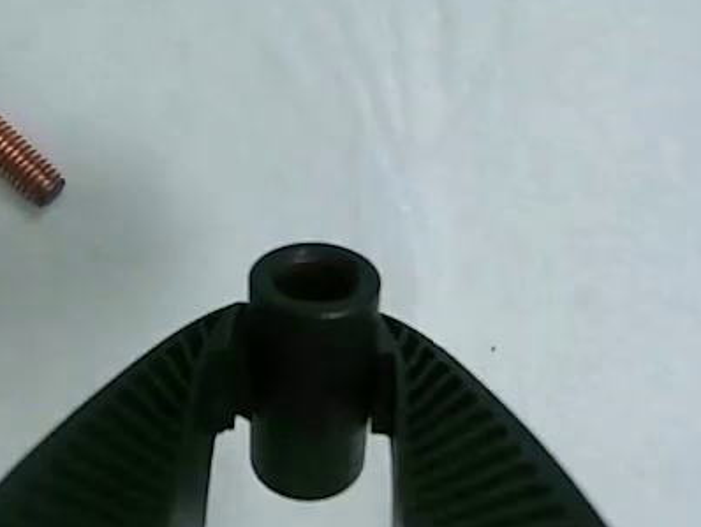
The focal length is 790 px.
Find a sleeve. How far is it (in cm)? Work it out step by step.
Location: (316, 397)
Opposite edges: (317, 244), (317, 499)
Size in the image = 499 - 244 = 255 px
Actual size: about 4.1 cm
Depth = focal length * actual size / size in the image = 790 * 4.1 / 255 = 12.7 cm
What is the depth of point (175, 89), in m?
0.187
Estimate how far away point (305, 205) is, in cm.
18.9
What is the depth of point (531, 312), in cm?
19.4
